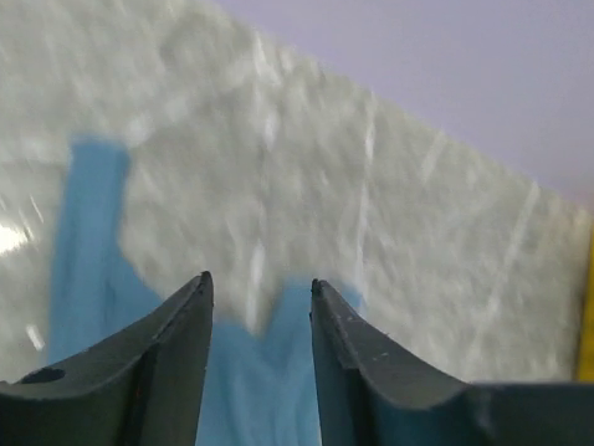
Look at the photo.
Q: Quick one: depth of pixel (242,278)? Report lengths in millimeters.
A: About 381 mm
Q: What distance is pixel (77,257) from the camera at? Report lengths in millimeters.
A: About 322 mm
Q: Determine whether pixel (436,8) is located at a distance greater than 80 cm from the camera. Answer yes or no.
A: No
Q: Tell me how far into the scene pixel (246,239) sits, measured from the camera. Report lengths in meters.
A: About 0.385 m
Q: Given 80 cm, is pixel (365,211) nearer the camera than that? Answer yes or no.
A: Yes
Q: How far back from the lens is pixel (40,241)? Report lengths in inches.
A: About 12.3 in
